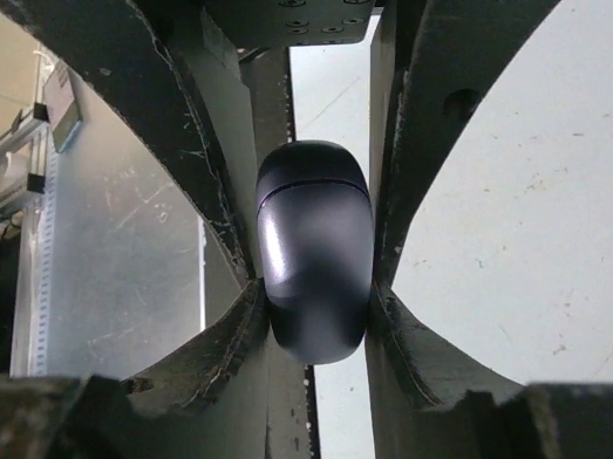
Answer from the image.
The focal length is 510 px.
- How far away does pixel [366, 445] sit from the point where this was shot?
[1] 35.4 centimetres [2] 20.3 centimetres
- [1] 35.4 centimetres
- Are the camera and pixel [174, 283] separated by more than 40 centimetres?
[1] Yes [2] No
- [1] Yes
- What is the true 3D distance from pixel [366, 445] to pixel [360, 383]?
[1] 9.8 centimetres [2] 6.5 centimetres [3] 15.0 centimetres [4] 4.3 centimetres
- [4] 4.3 centimetres
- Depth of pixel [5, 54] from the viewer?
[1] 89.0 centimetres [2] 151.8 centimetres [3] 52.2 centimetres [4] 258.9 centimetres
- [2] 151.8 centimetres
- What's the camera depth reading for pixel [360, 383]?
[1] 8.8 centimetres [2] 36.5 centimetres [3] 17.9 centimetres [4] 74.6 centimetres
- [2] 36.5 centimetres
